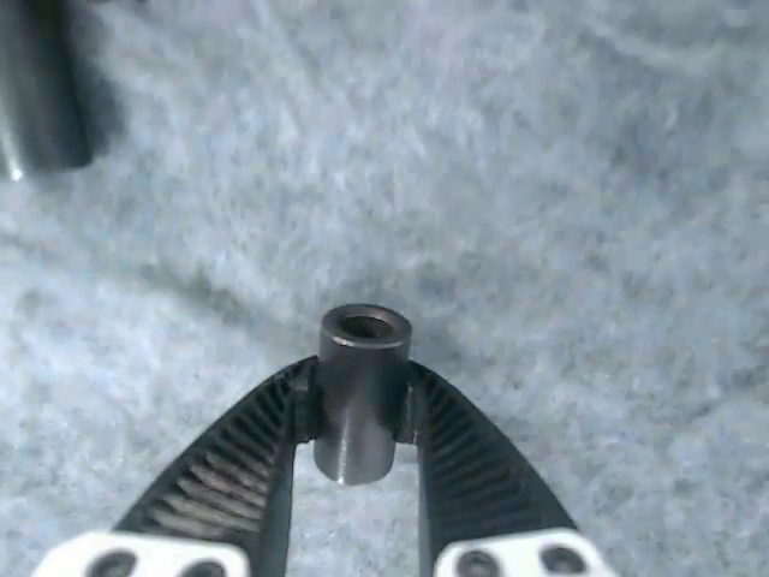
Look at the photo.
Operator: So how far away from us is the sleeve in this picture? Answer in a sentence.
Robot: It's 11.0 cm away.
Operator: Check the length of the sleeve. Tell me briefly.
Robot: 3.8 cm.
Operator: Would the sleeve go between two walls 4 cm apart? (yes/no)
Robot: Yes
